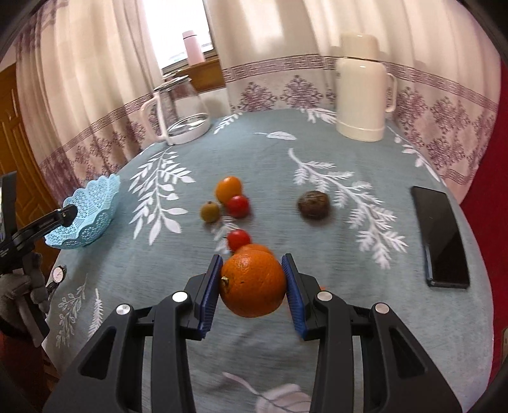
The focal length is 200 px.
### Moving the orange seen at <253, 278> and the dark brown round fruit seen at <313, 204> only sideways so that one eclipses the other as seen from the camera, which does the eclipsing, the orange seen at <253, 278> or the dark brown round fruit seen at <313, 204>?
the orange

### Pulled directly away from the camera, would the orange seen at <253, 278> lead the way ahead of the dark brown round fruit seen at <313, 204>?
no

